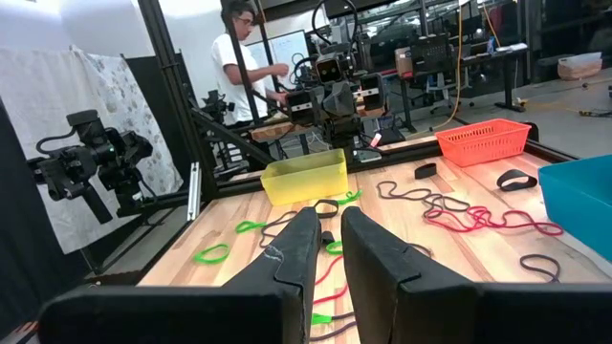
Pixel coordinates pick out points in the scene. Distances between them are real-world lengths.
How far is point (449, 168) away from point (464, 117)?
370.2cm

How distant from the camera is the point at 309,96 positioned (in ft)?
1.993

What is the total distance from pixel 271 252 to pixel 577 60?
5.365 metres

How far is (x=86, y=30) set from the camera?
288.0 centimetres

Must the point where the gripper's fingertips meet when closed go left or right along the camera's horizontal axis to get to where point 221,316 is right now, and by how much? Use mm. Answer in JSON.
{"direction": "left", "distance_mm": 20}

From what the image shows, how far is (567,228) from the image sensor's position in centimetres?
36.8

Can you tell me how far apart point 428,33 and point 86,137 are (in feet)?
13.193

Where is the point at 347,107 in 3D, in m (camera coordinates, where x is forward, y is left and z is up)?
(0.562, -0.078, 0.111)

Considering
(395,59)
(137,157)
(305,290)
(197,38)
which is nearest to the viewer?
(305,290)

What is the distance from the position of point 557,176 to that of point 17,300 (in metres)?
2.617

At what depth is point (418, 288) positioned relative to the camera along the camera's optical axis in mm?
57

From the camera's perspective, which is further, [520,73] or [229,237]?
[520,73]

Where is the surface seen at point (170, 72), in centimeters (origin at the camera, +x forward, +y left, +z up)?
(71.2, 30.7, 22.3)

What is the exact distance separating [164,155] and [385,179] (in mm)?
3214

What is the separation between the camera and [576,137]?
271.0 centimetres

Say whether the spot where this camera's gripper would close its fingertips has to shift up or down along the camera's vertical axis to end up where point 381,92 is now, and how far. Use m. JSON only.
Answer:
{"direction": "up", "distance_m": 0.157}

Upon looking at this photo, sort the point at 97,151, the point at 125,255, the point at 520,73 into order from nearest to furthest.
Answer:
the point at 97,151
the point at 125,255
the point at 520,73

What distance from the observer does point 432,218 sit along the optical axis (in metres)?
0.475

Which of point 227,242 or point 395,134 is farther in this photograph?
point 395,134

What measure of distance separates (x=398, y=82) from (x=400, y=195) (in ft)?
13.356

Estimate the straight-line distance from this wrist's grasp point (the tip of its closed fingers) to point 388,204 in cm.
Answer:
46.6

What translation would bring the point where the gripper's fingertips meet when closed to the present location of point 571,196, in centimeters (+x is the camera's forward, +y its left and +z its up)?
(23.6, -28.8, -1.2)

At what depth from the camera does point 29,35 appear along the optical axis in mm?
2404

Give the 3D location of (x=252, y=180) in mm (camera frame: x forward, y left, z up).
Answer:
(836, 138, -29)

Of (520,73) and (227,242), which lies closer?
(227,242)

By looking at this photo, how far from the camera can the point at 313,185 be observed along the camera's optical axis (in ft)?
2.124

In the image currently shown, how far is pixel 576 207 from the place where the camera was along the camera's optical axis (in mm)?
341
